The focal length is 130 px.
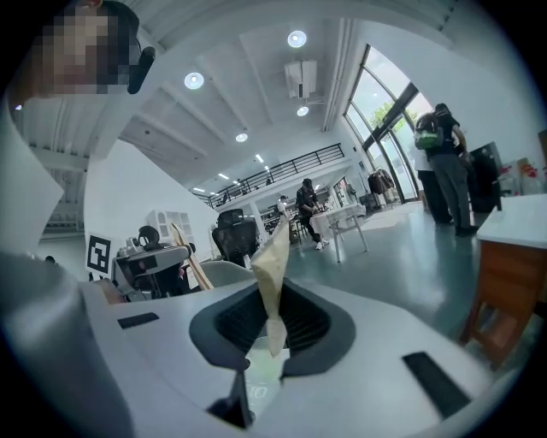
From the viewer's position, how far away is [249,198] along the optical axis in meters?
6.446

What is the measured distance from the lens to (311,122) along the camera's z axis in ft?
19.047

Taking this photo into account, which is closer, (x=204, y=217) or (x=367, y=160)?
(x=204, y=217)

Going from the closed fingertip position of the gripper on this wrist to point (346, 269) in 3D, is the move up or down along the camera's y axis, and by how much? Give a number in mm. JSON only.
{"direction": "down", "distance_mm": 630}

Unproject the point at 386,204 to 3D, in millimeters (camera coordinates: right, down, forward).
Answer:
(4442, -453, 4165)

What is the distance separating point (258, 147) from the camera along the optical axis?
639.1 cm

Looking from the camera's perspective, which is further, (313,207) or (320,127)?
(320,127)

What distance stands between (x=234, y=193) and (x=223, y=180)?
1.653 meters

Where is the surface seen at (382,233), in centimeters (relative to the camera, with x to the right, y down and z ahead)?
(202.6, 33.3, 200.3)

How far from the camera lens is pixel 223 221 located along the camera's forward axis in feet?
4.161

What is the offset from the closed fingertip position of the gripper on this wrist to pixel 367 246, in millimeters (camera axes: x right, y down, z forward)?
(1410, 412, 1585)

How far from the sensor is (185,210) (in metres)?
3.073

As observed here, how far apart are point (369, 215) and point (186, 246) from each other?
534.2cm

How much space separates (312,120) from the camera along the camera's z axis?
575.2 centimetres

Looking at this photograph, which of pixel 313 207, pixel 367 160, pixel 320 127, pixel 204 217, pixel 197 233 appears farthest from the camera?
pixel 320 127

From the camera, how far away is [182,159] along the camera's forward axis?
19.617ft

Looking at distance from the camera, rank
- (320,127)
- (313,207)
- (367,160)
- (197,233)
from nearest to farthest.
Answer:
1. (313,207)
2. (197,233)
3. (367,160)
4. (320,127)

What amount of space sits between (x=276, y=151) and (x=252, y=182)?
2080 mm

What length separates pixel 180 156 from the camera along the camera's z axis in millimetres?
5756

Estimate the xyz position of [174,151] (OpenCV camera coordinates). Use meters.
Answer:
(-5.160, -3.325, 5.247)

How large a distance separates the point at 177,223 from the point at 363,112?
269.51 inches

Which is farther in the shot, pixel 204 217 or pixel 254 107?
pixel 254 107

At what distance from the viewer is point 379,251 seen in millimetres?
1473

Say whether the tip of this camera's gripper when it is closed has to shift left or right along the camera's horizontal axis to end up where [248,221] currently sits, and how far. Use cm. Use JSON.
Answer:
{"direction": "left", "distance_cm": 29.2}

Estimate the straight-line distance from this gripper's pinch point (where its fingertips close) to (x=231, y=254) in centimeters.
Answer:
131.7

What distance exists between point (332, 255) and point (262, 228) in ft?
15.069

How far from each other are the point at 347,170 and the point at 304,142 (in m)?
2.668
